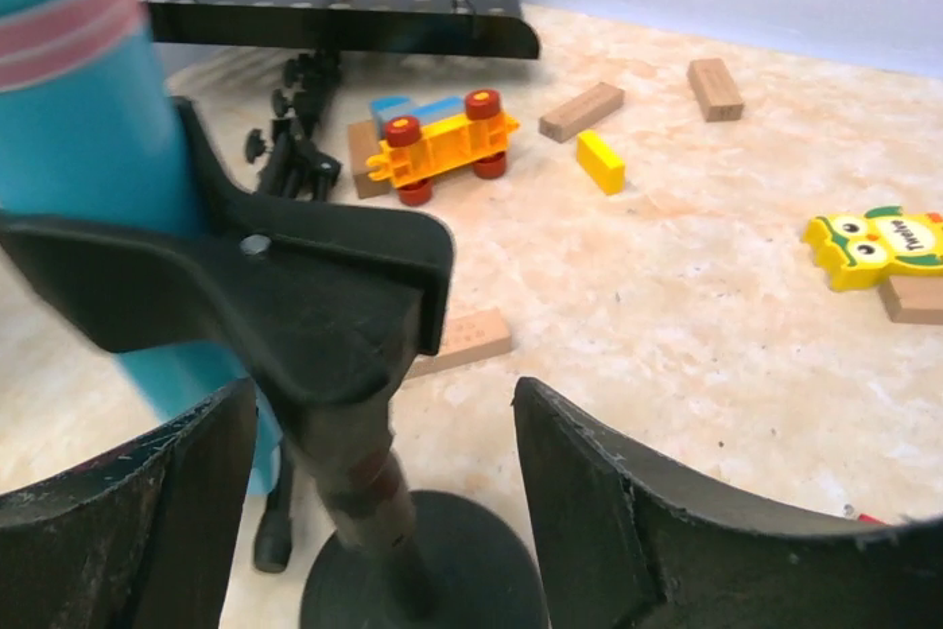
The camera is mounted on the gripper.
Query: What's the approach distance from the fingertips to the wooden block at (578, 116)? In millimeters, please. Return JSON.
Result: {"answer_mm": 345}
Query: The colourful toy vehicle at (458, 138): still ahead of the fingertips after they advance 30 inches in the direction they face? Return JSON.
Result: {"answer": false}
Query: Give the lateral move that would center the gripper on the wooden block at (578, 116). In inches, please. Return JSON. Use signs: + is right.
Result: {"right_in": 5.9}
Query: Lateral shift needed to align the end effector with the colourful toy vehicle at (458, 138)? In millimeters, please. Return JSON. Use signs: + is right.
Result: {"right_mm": 47}
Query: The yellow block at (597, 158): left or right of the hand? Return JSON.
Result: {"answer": "right"}
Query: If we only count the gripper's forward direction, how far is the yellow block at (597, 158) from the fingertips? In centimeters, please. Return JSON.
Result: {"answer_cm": 27.8}
